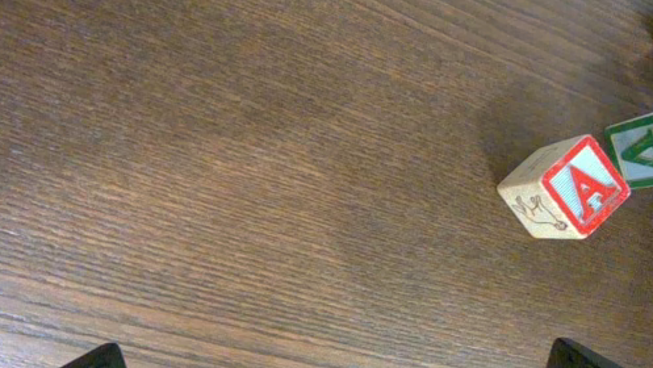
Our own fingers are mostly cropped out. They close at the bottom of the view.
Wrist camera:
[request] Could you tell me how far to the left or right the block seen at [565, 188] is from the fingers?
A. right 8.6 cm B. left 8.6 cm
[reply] A
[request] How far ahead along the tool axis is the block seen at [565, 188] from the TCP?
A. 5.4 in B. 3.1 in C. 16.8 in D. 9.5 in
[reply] B
